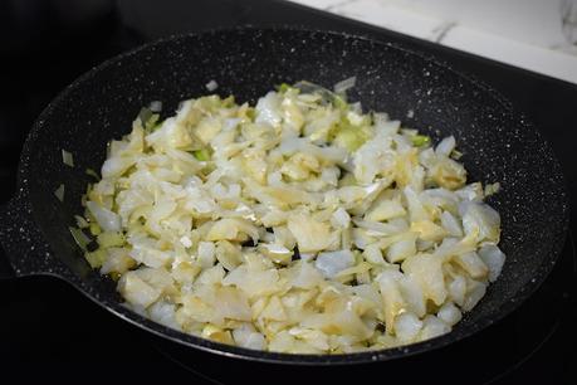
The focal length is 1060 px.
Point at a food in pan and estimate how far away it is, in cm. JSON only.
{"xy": [291, 223], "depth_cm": 52.7}
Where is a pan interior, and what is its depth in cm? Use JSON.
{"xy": [324, 67], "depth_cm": 60.3}
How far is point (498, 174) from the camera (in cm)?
55.7
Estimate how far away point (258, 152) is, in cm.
56.1
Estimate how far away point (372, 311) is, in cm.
48.8
